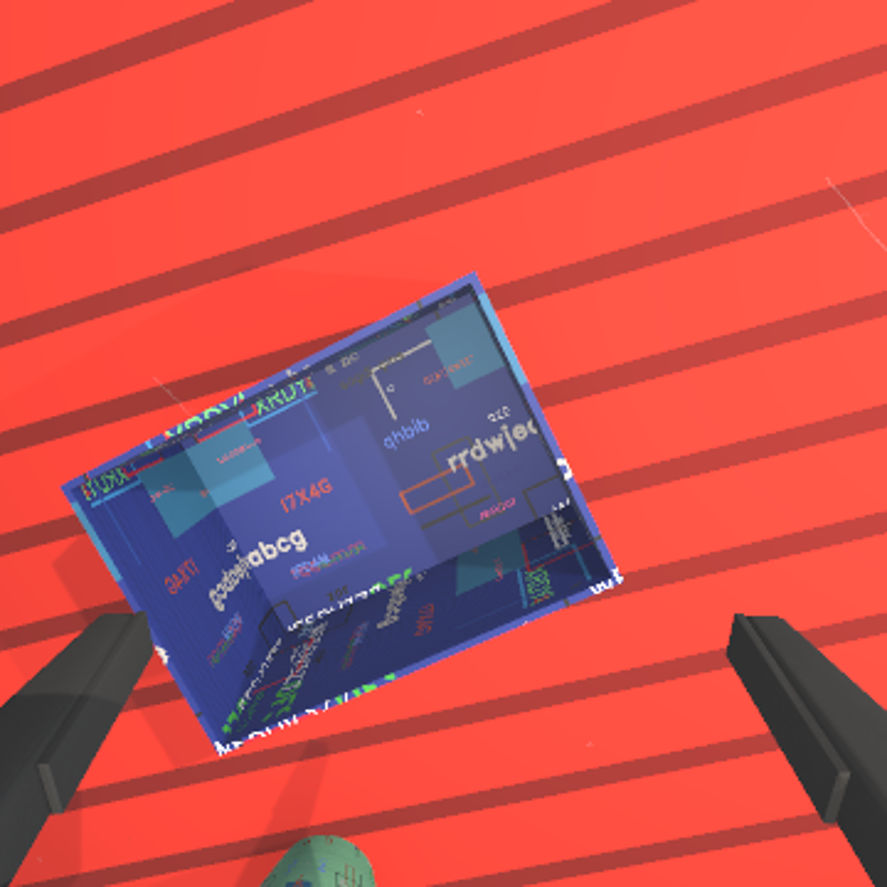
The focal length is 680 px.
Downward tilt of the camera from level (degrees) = 79
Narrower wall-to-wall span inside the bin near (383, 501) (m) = 0.122
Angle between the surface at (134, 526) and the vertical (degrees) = 0
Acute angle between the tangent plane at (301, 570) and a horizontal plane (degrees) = 0
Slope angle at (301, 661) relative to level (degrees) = 90
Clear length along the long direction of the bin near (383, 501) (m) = 0.174
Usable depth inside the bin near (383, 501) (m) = 0.104
